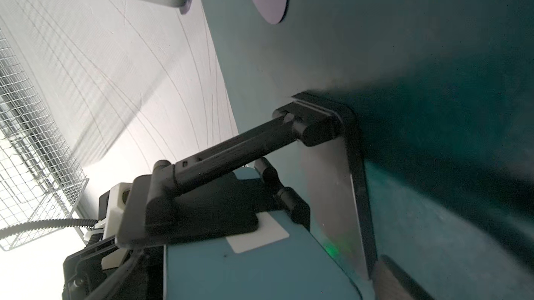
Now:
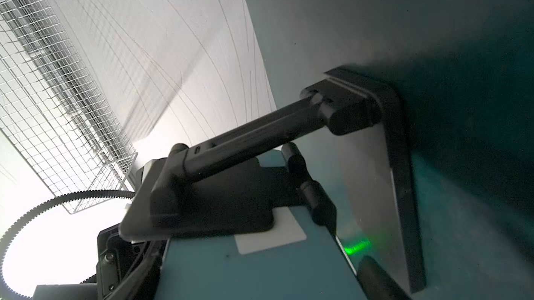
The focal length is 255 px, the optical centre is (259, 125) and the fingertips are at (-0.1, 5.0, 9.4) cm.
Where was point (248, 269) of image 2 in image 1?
[243, 266]
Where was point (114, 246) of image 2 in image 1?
[84, 271]
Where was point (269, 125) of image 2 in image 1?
[249, 140]
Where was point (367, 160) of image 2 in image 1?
[329, 167]
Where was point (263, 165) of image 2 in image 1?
[239, 177]
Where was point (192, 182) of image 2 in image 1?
[182, 193]
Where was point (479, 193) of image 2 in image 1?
[412, 184]
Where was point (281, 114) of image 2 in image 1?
[258, 131]
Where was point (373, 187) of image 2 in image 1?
[334, 189]
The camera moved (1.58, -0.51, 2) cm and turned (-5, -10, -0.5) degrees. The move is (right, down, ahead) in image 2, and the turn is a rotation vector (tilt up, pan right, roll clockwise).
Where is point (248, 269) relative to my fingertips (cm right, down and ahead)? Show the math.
In image 1: (243, 266)
Lens distortion: small
Corrected for the turn = (243, 266) rotated by (5, 10, 0.5) degrees = (286, 239)
Parallax in x = 286 - 248 = 38 px
Pixels from centre = 286 - 259 = 27 px
Depth = (focal length * move right - pixels from centre * move ahead) / parallax = (255 * 1.58 - 27 * 2) / 38 = (402.9 - 54) / 38 = 348.9 / 38 = 9.2 cm
Right of the camera ≈ -0.4 cm
Down from the camera ≈ 4.9 cm
From the fingertips = (right, down, depth) - fingertips = (-0.4, 4.9, 9.2) - (-0.1, 5.0, 9.4) = (-0.3, -0.1, -0.2) cm
If I closed now, would that point be between the fingertips? yes
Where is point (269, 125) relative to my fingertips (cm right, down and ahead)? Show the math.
In image 1: (249, 140)
Lens distortion: small
Corrected for the turn = (249, 140) rotated by (5, 10, 0.5) degrees = (294, 118)
Parallax in x = 294 - 269 = 25 px
Pixels from centre = 294 - 259 = 35 px
Depth = (focal length * move right - pixels from centre * move ahead) / parallax = (255 * 1.58 - 35 * 2) / 25 = (402.9 - 70) / 25 = 332.9 / 25 = 13.3 cm
Right of the camera = (x - centre x) * depth / focal length = (269 - 259) * 13.3 / 255 = 0.5 cm
Down from the camera = (y - centre y) * depth / focal length = (125 - 125) * 13.3 / 255 = 0.0 cm
From the fingertips = (right, down, depth) - fingertips = (0.5, 0.0, 13.3) - (-0.1, 5.0, 9.4) = (0.6, -5.0, 3.9) cm
If I closed now, would that point be between the fingertips? no
